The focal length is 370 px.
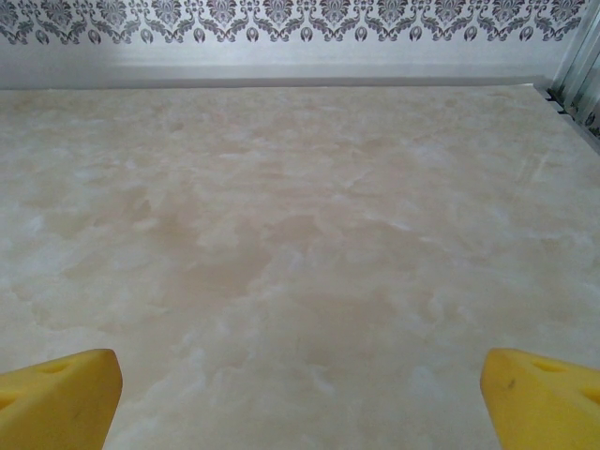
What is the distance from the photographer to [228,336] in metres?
0.198

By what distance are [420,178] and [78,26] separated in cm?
39.8

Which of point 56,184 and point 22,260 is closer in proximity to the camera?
point 22,260

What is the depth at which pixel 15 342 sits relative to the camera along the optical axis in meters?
0.196

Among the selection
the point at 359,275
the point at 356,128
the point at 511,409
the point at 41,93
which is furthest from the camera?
the point at 41,93

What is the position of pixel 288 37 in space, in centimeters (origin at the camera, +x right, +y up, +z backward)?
(-1.3, 21.0, -40.3)

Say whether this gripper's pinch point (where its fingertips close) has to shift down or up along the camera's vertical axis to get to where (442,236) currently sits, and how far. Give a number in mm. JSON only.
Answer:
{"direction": "up", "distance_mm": 30}

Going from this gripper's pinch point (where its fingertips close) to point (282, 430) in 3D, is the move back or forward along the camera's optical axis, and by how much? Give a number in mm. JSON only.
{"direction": "forward", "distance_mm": 72}

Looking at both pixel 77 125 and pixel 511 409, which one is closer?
pixel 511 409

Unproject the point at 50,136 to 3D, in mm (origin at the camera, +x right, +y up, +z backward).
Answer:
(-235, 87, -343)

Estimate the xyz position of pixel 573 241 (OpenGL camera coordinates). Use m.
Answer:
(0.182, -0.008, -0.243)

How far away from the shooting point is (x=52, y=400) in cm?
6.9

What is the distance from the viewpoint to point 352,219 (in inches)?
10.24

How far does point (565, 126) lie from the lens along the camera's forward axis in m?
0.347

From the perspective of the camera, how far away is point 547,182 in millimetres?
288

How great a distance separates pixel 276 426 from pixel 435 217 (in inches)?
6.80

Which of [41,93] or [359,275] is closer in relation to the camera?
[359,275]

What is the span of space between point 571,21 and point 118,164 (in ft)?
1.559

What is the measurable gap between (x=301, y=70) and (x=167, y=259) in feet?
0.957

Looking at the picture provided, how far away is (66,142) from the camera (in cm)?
33.5

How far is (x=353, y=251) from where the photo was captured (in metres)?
0.240

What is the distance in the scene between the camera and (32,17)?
1.291 ft

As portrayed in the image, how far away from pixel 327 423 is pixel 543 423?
113mm

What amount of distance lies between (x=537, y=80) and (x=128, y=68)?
18.91 inches

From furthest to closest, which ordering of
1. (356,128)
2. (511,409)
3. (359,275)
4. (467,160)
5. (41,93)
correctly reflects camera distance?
(41,93)
(356,128)
(467,160)
(359,275)
(511,409)

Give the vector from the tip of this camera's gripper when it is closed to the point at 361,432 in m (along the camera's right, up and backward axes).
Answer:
(0.027, -0.056, -0.071)

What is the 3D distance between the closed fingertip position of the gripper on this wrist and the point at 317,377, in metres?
0.097
